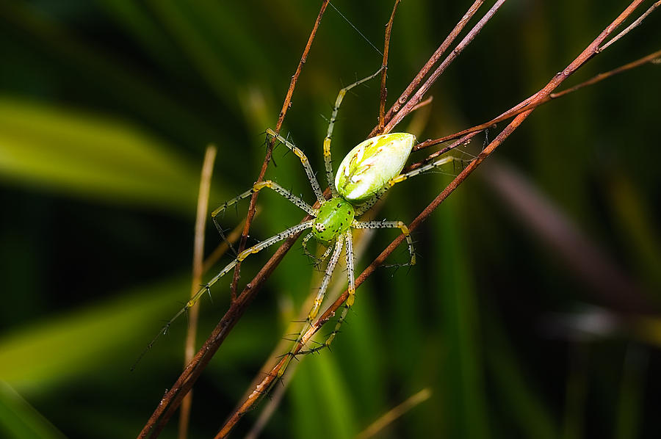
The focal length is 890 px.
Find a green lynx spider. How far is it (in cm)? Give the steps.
Pixel: (337, 210)
Opposite edges: (150, 344), (405, 133)
Size in pixels = √((405 - 150)² + (344 - 133)²) = 331 px
Actual size ≈ 3.8 cm
Distance from the camera = focal length · actual size / size in pixels = 890 · 3.8 / 331 = 10.2 cm
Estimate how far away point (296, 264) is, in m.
0.135
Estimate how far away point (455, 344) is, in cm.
11.9
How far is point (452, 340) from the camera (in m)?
0.120
